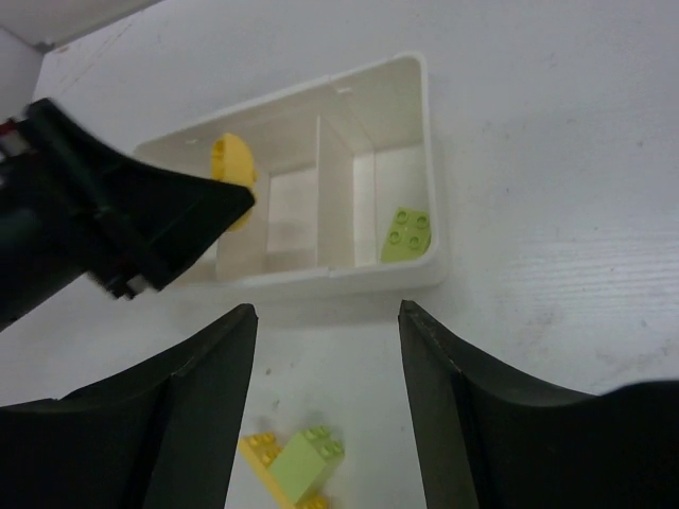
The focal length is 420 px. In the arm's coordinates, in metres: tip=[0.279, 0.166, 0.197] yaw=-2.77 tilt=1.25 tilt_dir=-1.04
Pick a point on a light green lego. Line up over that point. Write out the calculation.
Light green lego: at (310, 458)
Going straight down, the gripper lands at: (444, 358)
Gap right in the image ~ -0.092 m
Gap up in the image ~ -0.066 m
Image right, in the arm's axes = (cos(yaw), sin(yaw)) = (cos(-2.77), sin(-2.77)) = (-0.932, -0.363)
Image up, in the arm's axes = (-sin(yaw), cos(yaw)) = (0.363, -0.932)
Move = gap right * image right + gap up * image up = -0.092 * (-0.932, -0.363) + (-0.066) * (0.363, -0.932) = (0.062, 0.095) m
Target = tip + move = (0.279, 0.166) + (0.062, 0.095) = (0.341, 0.261) m
Distance to move = sqrt(0.062**2 + 0.095**2) = 0.113 m
Lined up before the move (within 0.02 m)? 0.113 >= 0.02, so no
